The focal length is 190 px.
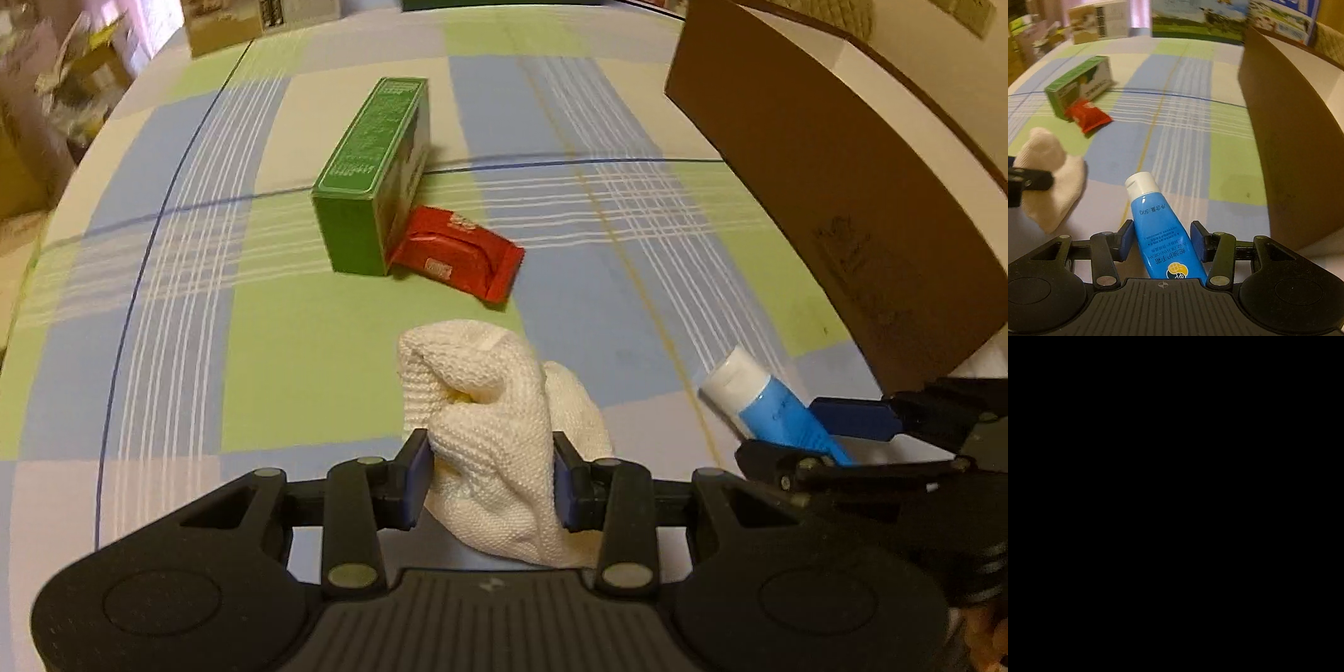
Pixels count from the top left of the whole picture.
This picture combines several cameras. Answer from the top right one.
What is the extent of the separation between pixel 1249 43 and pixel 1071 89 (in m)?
0.283

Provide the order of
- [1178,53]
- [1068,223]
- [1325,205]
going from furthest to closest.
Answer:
[1178,53] > [1068,223] > [1325,205]

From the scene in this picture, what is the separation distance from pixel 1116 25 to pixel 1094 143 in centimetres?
44.2

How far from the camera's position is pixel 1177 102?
0.274m

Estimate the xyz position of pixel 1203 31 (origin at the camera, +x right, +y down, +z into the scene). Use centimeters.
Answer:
(8.5, -39.0, 45.0)

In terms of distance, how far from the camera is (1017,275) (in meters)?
0.042

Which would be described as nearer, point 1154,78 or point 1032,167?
point 1032,167

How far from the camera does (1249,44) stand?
0.253 meters

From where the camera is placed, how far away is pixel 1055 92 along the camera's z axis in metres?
0.202

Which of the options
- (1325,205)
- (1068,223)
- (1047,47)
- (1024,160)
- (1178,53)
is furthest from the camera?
(1047,47)

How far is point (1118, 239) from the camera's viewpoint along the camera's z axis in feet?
0.303

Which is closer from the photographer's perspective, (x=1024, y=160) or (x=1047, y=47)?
(x=1024, y=160)

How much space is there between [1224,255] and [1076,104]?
0.833ft

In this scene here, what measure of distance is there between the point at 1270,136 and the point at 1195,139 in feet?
0.289

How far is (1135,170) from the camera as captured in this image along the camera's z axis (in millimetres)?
196

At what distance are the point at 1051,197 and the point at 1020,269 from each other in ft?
0.400

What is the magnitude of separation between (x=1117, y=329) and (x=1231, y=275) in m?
0.043

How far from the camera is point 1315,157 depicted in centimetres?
11.0

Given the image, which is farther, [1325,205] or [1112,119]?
[1112,119]

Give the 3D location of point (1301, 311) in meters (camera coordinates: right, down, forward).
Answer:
(0.037, 0.040, 0.035)

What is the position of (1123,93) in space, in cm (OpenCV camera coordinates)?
(-8.1, -11.8, 28.2)

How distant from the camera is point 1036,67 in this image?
371mm

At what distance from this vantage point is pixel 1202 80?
320 mm
